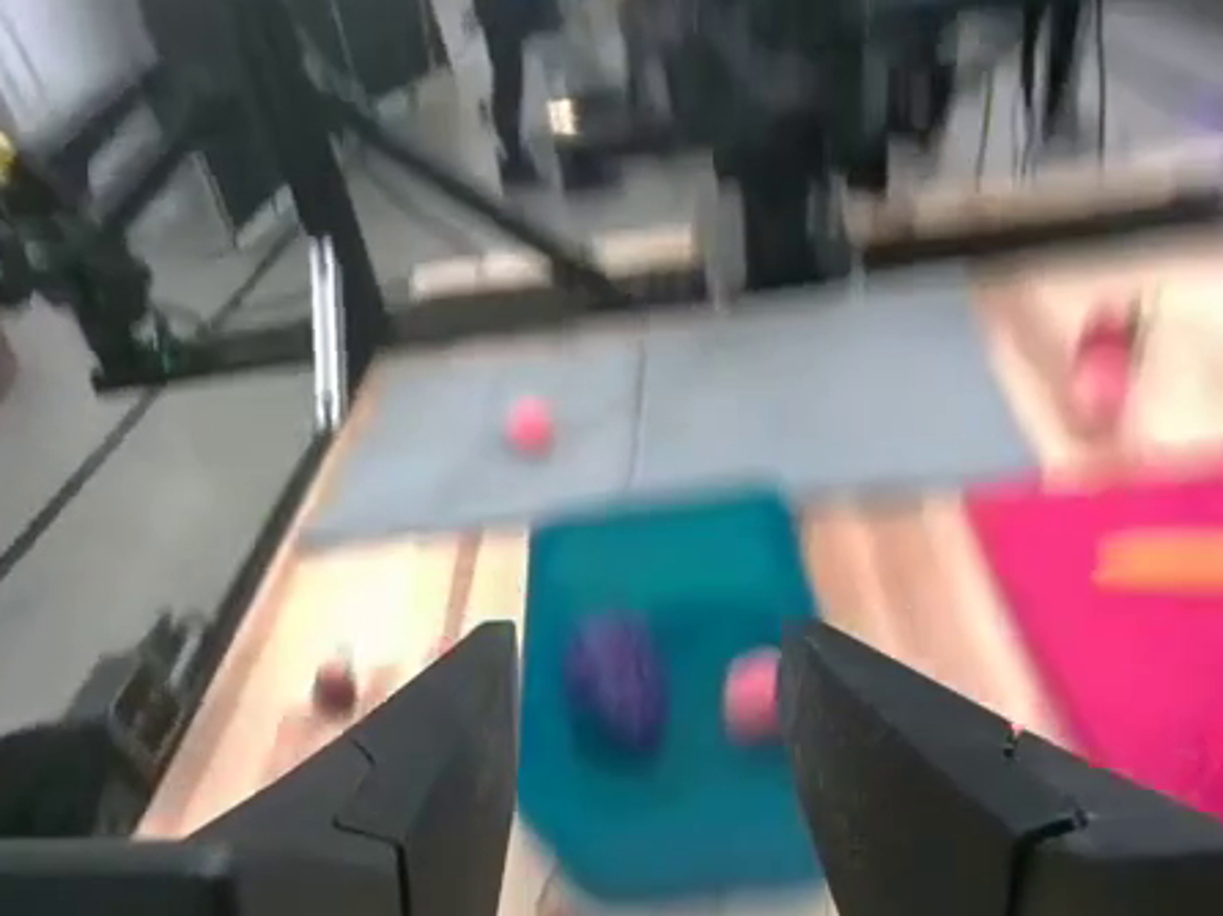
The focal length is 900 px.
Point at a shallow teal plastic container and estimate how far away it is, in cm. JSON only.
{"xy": [667, 826], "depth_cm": 36.7}
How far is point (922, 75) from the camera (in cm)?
51.2
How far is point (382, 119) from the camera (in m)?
0.679
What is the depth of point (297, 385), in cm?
79.6
